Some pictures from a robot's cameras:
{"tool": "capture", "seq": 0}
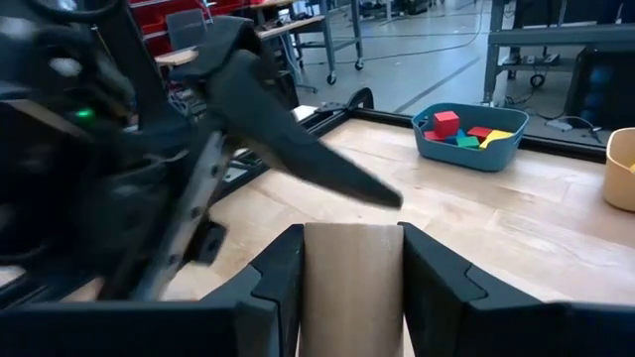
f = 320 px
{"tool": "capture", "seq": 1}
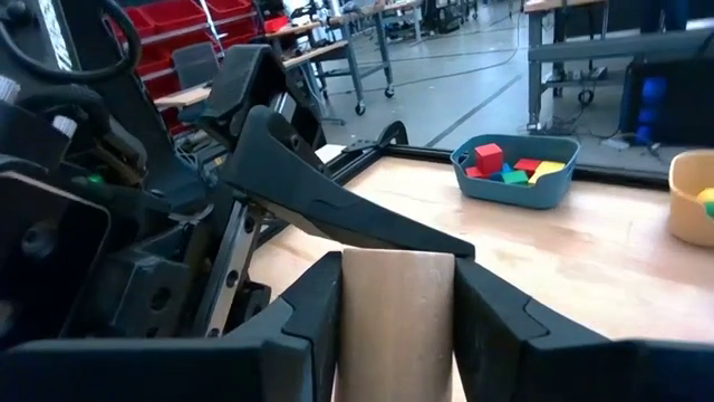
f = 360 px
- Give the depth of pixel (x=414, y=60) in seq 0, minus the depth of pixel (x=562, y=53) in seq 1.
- 155.1 cm
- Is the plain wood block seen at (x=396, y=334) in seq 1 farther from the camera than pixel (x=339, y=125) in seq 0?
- No
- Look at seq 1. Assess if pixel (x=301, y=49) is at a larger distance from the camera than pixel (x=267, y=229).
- Yes
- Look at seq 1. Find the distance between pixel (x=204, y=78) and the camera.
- Roughly 369.1 cm
